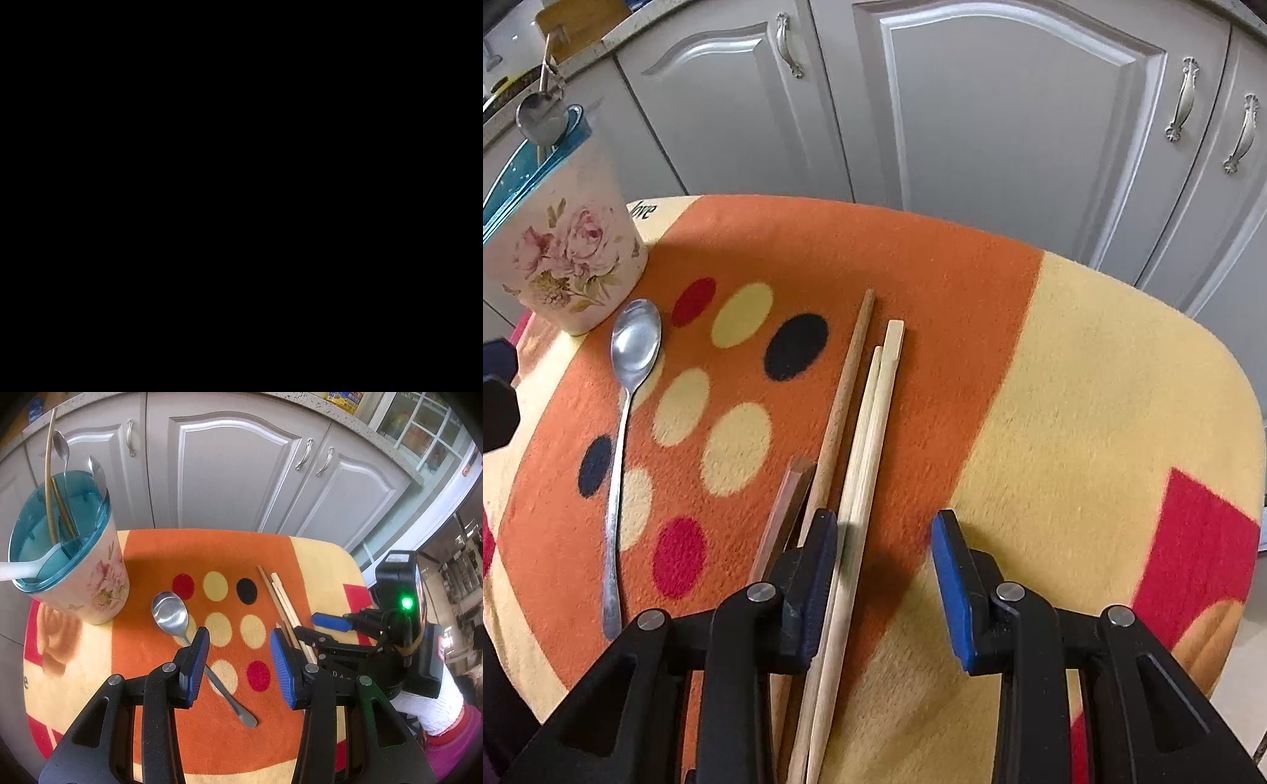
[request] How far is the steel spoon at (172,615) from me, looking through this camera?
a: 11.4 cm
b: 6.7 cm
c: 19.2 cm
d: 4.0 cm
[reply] c
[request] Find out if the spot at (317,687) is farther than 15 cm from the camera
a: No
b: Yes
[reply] a
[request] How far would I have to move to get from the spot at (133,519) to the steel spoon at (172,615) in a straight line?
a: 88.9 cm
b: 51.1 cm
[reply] b
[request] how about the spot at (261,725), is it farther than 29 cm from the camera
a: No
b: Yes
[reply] a
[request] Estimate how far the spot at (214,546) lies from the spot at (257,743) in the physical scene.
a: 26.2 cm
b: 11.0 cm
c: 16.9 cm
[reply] a
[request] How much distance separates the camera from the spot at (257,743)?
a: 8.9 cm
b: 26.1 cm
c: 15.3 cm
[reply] c
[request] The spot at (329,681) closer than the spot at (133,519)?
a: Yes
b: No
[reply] a
